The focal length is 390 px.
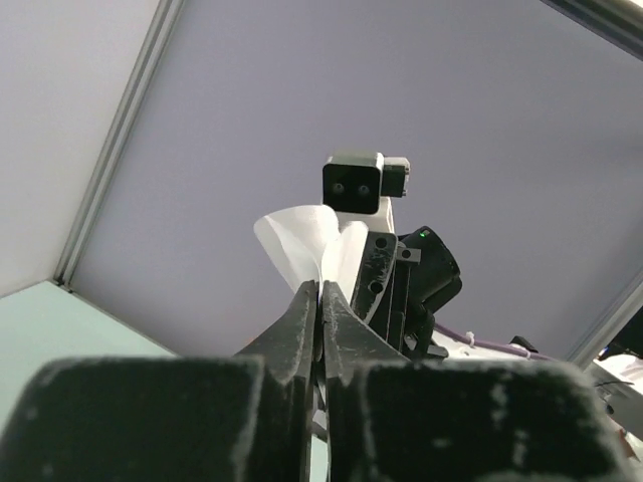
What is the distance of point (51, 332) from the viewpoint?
718mm

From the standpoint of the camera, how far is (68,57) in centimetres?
59.5

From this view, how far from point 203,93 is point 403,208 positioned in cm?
45.7

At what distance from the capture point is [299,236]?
6.63 inches

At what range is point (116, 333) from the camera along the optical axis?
0.800 m

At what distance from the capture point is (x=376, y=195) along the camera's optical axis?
28.9 cm

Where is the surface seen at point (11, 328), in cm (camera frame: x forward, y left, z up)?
(67.9, 54.8, -14.9)

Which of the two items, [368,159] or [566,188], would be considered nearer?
[368,159]

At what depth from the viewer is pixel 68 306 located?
31.28 inches

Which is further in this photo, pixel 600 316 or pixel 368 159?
pixel 600 316

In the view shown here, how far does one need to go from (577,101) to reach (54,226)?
1029mm

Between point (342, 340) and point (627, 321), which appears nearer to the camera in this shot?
point (342, 340)

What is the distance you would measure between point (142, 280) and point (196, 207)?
0.220m

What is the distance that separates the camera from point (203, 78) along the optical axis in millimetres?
767

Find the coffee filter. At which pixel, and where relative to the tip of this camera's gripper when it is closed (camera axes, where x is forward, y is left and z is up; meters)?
(301, 236), offset (0.018, 0.008, 0.021)

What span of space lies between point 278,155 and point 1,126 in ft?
1.426

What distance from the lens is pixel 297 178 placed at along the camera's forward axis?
78.9 cm

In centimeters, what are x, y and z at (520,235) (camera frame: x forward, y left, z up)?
(76.3, -38.3, 1.7)
